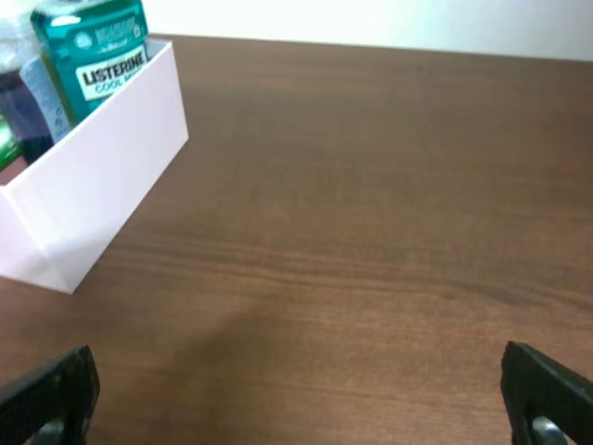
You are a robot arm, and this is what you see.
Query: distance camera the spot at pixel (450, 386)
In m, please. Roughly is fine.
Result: Estimated at 0.23 meters.
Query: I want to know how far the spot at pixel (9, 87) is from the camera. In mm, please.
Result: Its depth is about 288 millimeters.
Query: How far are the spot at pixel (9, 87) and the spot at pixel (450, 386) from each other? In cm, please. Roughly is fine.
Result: It comes to 36 centimeters.
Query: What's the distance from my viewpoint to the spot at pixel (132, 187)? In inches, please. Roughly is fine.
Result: Maybe 12 inches.
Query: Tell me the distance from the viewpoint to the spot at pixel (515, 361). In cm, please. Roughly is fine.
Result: It's about 9 centimeters away.
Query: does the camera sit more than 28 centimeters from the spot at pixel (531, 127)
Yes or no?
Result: Yes
